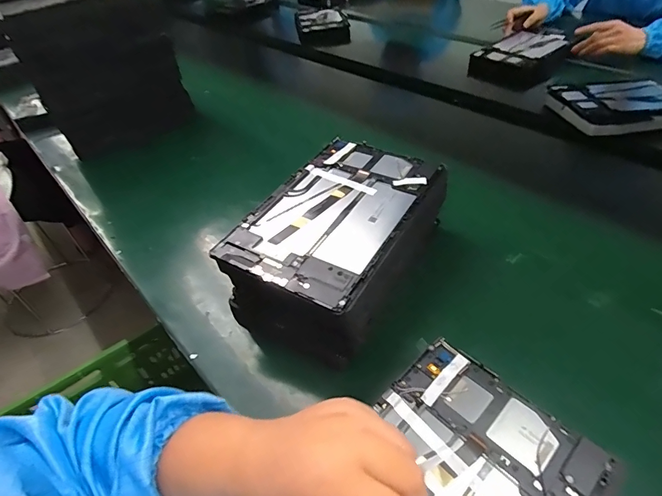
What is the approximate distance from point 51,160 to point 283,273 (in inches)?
29.16

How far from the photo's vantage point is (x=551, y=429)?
29.9cm

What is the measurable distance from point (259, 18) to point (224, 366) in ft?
5.606

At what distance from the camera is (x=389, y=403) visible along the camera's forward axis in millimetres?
321

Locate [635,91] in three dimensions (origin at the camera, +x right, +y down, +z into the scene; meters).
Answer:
(0.573, -0.294, 0.754)

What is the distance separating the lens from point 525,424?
0.304 metres

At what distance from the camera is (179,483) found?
242 mm

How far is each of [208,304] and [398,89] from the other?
0.785m

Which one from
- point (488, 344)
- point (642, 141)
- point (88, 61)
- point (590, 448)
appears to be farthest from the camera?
point (88, 61)

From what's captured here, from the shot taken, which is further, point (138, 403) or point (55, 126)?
point (55, 126)

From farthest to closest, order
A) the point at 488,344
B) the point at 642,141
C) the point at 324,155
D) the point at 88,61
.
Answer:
the point at 88,61
the point at 642,141
the point at 324,155
the point at 488,344

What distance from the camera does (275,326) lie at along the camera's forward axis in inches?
17.09

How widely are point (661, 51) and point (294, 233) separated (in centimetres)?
100.1

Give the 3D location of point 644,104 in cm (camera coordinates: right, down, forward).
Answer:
(56.1, -25.7, 71.8)

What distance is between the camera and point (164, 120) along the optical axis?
90.0 cm

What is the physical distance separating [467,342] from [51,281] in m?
1.596

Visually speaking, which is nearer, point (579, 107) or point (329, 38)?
point (579, 107)

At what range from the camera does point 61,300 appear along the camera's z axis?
1.461 metres

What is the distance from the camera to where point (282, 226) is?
41.2cm

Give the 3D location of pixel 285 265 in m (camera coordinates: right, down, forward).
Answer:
(-0.042, 0.016, 0.367)

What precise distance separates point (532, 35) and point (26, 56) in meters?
1.150

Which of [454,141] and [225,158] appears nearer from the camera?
[454,141]

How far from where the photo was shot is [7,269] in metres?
1.220
